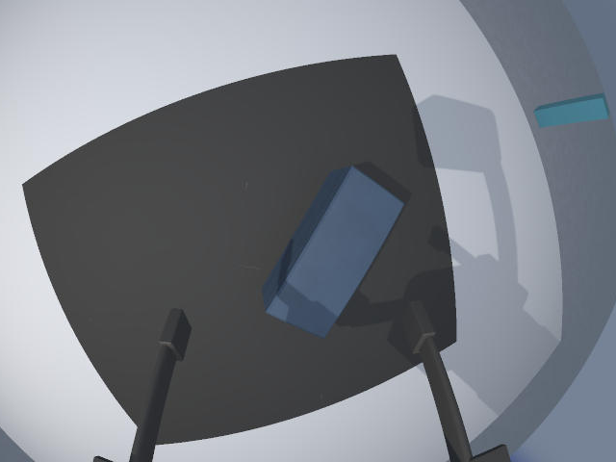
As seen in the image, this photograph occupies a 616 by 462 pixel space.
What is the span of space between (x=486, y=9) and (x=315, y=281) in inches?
83.01

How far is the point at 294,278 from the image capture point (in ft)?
0.600

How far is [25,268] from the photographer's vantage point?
0.174m

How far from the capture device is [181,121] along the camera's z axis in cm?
20.0

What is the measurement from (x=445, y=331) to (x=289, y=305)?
0.227 metres

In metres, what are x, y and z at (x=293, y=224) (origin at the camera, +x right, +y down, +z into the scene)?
(-0.013, -0.005, 0.234)

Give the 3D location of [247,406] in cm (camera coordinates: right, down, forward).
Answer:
(-6.3, 19.4, 24.9)

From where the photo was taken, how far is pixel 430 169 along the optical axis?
0.258 meters

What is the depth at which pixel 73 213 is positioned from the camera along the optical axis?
185 millimetres

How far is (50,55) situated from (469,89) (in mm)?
492

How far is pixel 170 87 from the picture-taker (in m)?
0.194

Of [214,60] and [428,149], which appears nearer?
[214,60]

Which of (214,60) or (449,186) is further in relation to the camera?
(449,186)

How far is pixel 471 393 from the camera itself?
0.336m

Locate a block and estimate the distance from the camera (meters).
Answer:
(330, 251), 0.186 meters

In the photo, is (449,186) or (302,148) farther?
(449,186)

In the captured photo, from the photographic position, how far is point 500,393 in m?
0.365

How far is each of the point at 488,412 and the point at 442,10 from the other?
2.243ft
